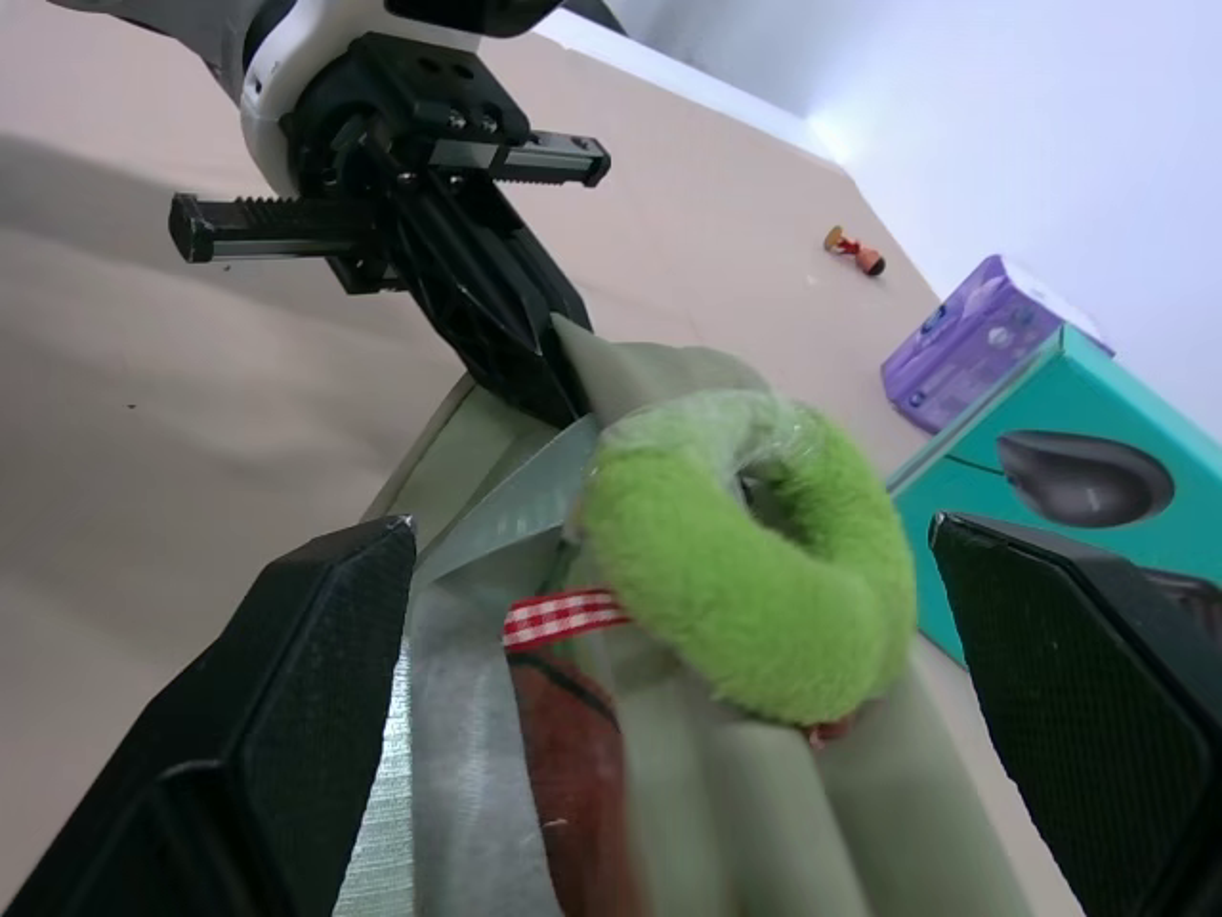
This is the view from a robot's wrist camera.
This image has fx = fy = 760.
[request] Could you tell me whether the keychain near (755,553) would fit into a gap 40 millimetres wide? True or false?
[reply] False.
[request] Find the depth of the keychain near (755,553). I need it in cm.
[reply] The camera is 11.4 centimetres from the keychain near (755,553).
